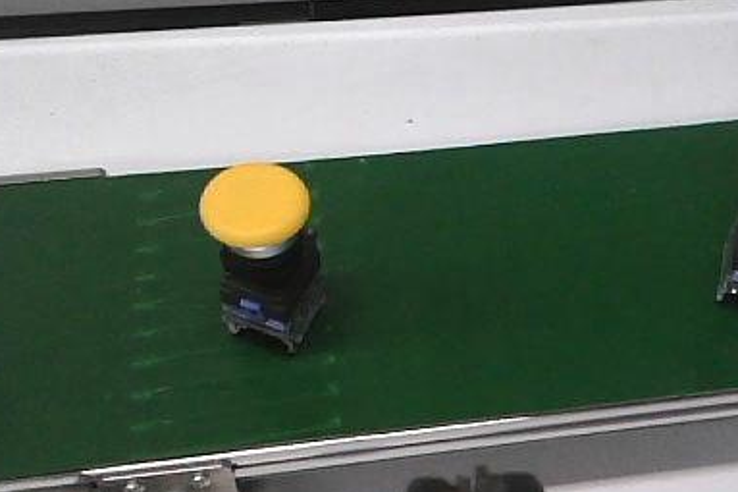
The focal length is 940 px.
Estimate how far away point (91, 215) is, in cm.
41.8
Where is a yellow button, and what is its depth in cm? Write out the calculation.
Position in the image: (255, 205)
Opposite edges: (201, 206), (309, 206)
Size in pixels = 309 - 201 = 108 px
Physical size ~ 3.8 cm
Depth = focal length * physical size / size in pixels = 940 * 3.8 / 108 = 33.1 cm
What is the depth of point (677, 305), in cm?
40.2
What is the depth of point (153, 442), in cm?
35.8
